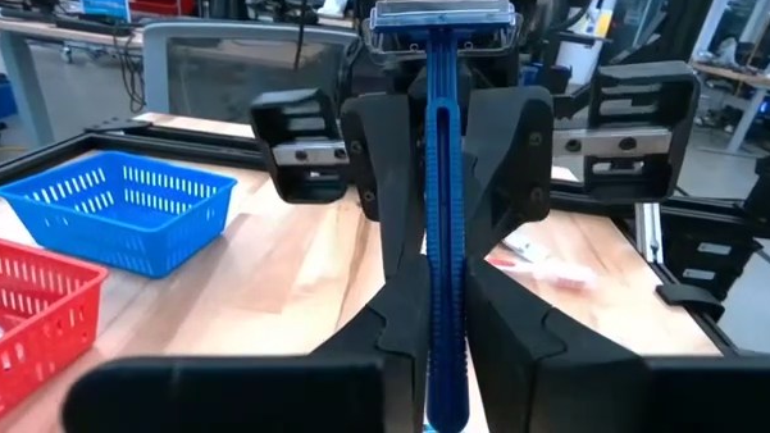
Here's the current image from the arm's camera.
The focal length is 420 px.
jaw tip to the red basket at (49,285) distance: 30.5 cm.
